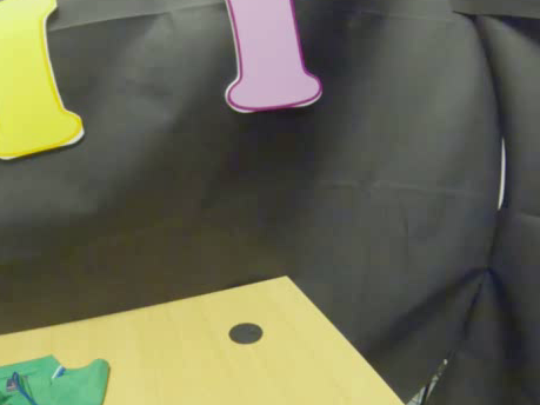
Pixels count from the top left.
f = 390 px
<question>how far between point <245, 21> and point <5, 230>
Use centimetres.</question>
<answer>Approx. 50.8 centimeters</answer>
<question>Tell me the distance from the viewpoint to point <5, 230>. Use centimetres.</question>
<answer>Approx. 46.1 centimeters</answer>
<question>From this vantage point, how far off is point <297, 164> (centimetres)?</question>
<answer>Approx. 62.4 centimeters</answer>
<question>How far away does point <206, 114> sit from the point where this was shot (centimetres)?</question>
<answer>Approx. 53.7 centimeters</answer>
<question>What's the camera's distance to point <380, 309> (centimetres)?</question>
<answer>Approx. 68.0 centimeters</answer>
